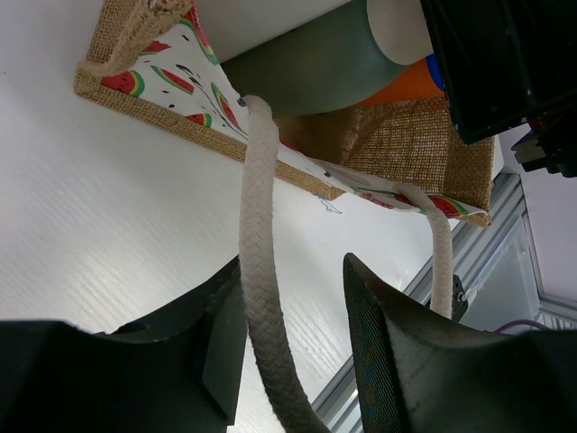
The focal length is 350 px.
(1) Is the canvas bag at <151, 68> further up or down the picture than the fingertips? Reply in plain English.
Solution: In the picture, the canvas bag at <151, 68> appears further up.
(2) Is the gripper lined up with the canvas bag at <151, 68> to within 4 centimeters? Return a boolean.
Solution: false
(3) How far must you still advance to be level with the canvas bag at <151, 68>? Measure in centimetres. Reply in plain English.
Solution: Projected onto the approach axis, the distance from the fingertips to the canvas bag at <151, 68> comes to 10.0 centimeters.
